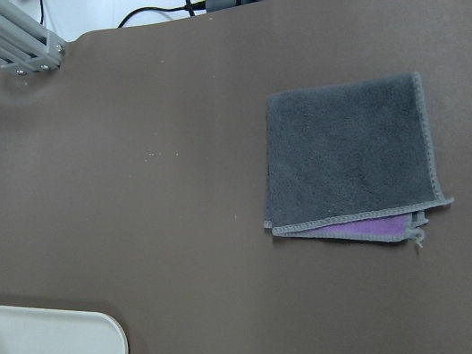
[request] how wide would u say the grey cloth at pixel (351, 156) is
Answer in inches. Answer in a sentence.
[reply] It's about 4.9 inches across.
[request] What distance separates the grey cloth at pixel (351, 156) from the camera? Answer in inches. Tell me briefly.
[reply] Somewhere near 12.9 inches.
